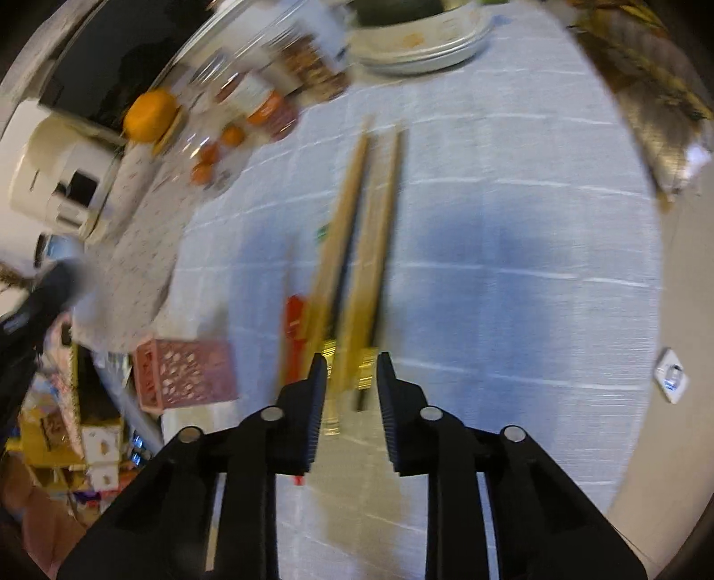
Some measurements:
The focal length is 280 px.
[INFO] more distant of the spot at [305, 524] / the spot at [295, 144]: spot at [295, 144]
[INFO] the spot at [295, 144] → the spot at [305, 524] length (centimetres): 43.4
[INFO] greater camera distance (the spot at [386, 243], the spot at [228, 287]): spot at [228, 287]
